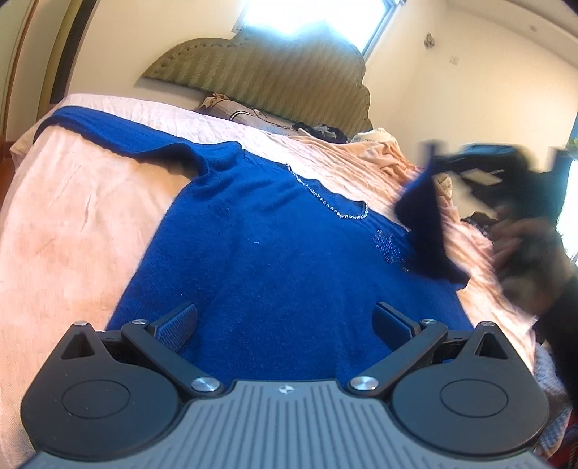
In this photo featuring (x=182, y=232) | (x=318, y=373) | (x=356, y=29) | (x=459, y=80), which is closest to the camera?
(x=318, y=373)

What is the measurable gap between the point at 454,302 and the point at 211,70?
1467 millimetres

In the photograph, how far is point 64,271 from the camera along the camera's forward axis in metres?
0.112

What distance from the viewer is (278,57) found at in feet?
4.457

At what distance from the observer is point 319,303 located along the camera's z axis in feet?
0.650

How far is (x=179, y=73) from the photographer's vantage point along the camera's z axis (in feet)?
3.645

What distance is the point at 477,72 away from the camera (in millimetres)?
1654

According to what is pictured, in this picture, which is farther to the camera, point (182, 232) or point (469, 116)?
point (469, 116)

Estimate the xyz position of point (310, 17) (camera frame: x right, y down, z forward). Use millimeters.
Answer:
(158, -1428, 1292)

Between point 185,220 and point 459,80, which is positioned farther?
point 459,80

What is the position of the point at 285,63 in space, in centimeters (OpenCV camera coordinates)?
(0.3, -109.1, 140.8)

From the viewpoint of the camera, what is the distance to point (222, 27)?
3.557ft

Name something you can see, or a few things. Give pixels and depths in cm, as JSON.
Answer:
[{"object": "padded olive headboard", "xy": [267, 76], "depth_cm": 141.0}, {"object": "pink bed sheet", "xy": [72, 224], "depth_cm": 13.9}, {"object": "pillow", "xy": [235, 112], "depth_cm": 110.6}, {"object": "blue sweater", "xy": [275, 260], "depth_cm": 22.0}, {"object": "rumpled peach blanket", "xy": [383, 155], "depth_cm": 104.0}]

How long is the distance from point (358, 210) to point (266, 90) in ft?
4.404

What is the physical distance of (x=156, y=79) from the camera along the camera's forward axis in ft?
3.560

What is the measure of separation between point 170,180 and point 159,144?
8.0cm

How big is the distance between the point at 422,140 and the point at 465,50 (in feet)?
3.685

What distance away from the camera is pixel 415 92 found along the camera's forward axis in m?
2.126
